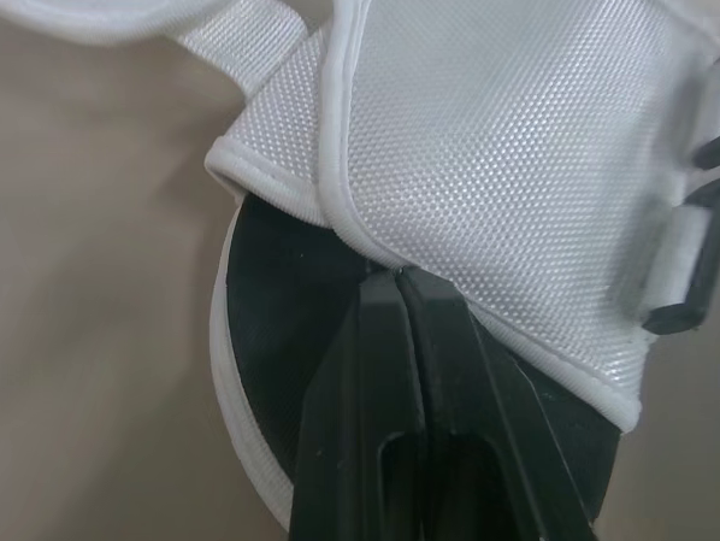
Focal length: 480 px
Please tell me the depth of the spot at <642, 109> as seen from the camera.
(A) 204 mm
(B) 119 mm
B
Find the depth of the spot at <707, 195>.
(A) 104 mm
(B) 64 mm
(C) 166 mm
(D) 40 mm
A
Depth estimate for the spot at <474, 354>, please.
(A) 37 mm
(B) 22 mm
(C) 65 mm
C
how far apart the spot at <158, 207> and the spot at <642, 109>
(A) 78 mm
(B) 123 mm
B
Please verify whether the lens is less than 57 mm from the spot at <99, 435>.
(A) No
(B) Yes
A
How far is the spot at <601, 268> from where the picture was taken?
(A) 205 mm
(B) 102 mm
B
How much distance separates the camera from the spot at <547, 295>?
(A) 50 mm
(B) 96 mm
B
